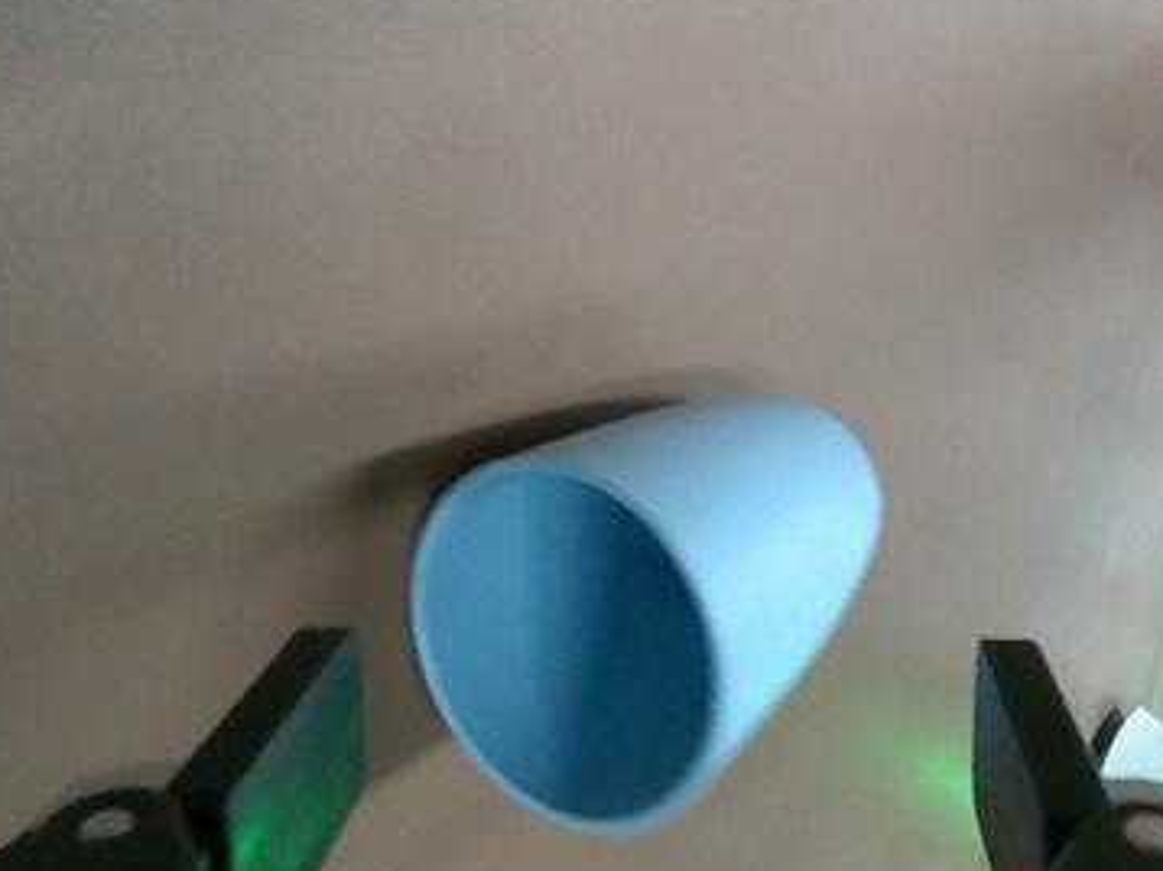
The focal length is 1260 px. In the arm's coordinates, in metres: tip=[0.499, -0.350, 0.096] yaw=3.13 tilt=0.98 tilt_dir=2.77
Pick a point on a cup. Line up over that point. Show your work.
Cup: pixel (644, 609)
Where the gripper would land: (203, 485)
Offset right in the picture ≈ 0.088 m
Offset up in the picture ≈ -0.072 m
Picture right, in the arm's axes = (cos(yaw), sin(yaw)) = (cos(3.13), sin(3.13)) = (-1.000, 0.012)
Picture up, in the arm's axes = (-sin(yaw), cos(yaw)) = (-0.012, -1.000)
Move = offset right × picture right + offset up × picture up = 0.088 × (-1.000, 0.012) + (-0.072) × (-0.012, -1.000) = (-0.087, 0.073) m
Target = tip + move = (0.499, -0.350) + (-0.087, 0.073) = (0.412, -0.277) m
Length of the move = √((-0.087)² + 0.073²) = 0.114 m
Already lined up (within 0.02 m)? 0.114 ≥ 0.02, so no
